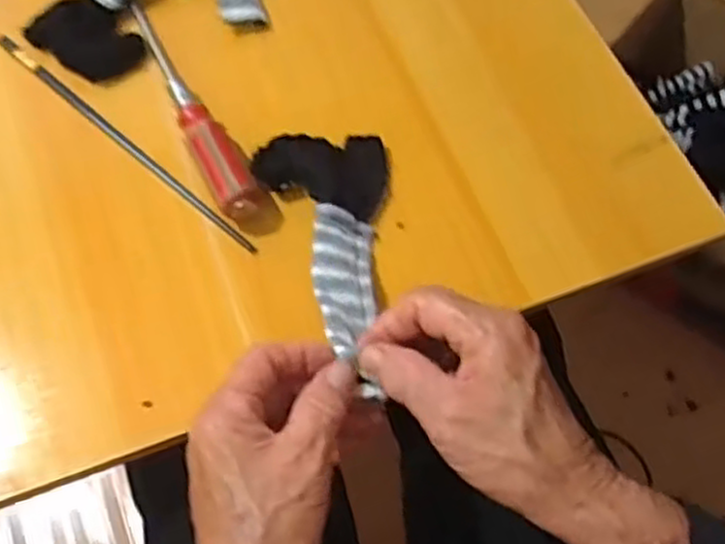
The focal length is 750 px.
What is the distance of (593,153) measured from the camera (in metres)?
0.478

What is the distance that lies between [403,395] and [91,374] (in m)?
0.182

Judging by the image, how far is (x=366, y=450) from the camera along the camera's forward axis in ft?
1.626

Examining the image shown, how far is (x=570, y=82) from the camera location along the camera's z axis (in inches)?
19.64

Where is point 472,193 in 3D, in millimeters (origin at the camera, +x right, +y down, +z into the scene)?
(68, -48, 462)

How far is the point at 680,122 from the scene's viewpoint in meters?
0.913

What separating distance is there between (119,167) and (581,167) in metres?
0.291

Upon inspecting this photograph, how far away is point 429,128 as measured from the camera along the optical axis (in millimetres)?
480

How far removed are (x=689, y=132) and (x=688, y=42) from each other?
173 mm

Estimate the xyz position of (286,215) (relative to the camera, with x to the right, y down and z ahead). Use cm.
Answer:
(-4.6, -3.4, 45.1)

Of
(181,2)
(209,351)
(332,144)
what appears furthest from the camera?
(181,2)

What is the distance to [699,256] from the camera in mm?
850

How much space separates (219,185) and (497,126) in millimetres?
184

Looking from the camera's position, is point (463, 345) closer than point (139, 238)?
Yes

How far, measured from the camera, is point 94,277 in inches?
17.06

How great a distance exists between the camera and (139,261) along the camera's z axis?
44.0 centimetres

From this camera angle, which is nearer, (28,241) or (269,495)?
(269,495)

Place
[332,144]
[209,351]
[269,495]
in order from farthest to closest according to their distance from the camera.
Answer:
[332,144] → [209,351] → [269,495]

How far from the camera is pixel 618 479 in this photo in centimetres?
31.9

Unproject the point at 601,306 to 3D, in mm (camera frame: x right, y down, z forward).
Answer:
(300, 43, 937)

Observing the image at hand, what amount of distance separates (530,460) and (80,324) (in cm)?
25.9

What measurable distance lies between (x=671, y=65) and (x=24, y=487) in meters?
0.926

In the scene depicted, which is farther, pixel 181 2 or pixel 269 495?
pixel 181 2
